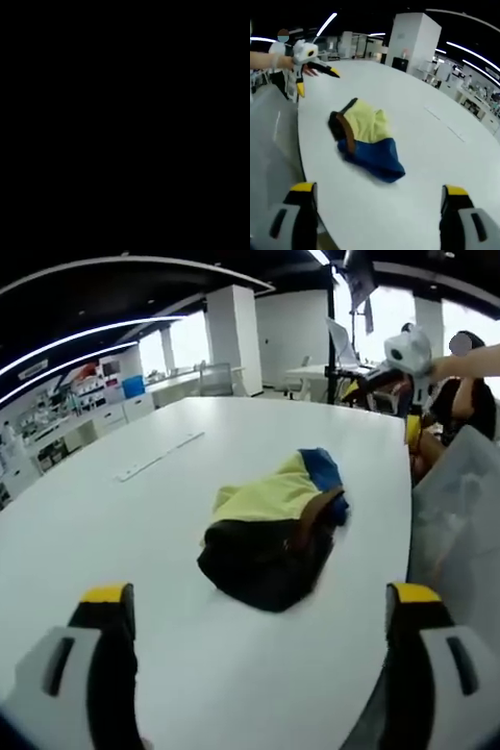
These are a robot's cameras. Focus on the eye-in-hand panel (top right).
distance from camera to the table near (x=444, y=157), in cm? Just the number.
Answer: 30
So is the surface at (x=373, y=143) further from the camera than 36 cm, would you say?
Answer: No
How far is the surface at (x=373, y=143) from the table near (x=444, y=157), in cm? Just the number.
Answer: 25
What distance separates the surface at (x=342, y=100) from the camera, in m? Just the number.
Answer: 0.46
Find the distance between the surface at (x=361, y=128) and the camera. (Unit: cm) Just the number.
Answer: 27
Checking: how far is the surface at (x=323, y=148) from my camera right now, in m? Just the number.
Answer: 0.26
